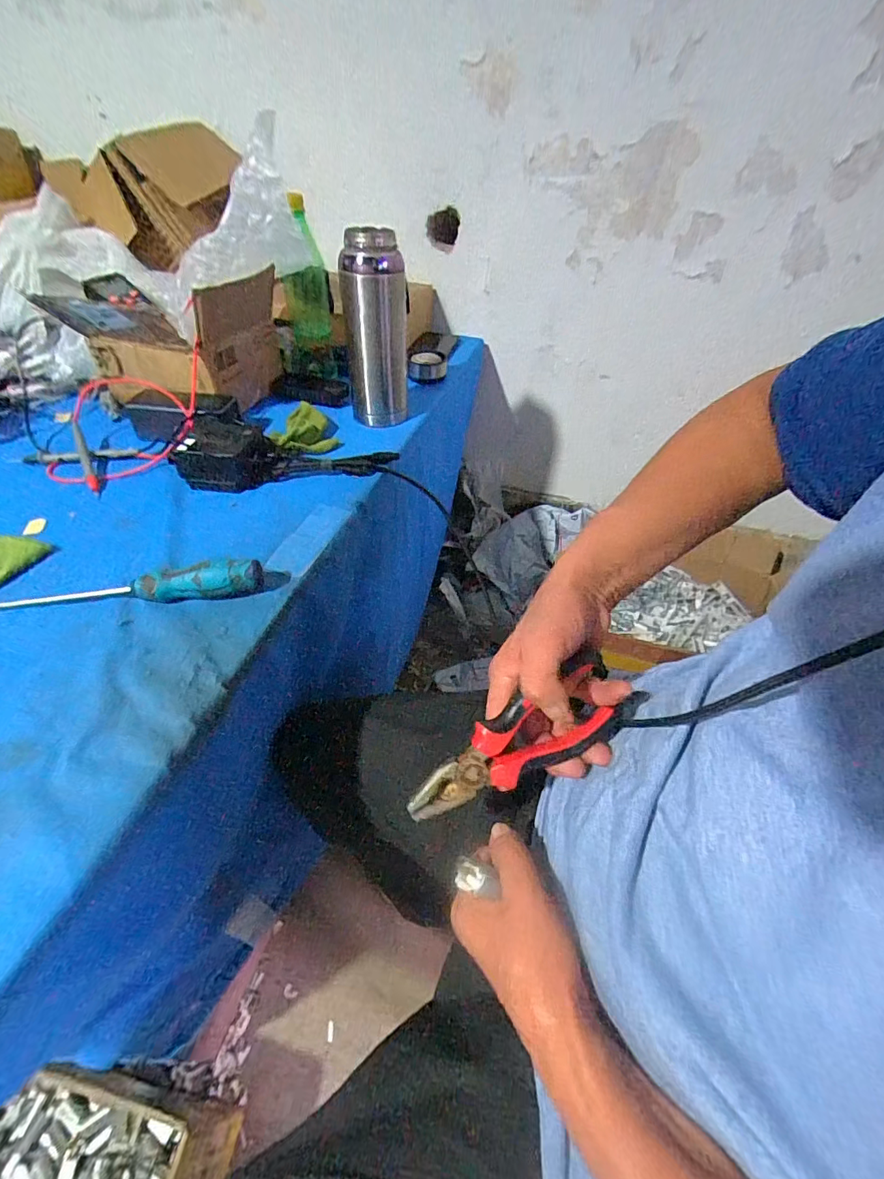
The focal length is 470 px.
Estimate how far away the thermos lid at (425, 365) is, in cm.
80.5
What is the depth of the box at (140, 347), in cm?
65.7
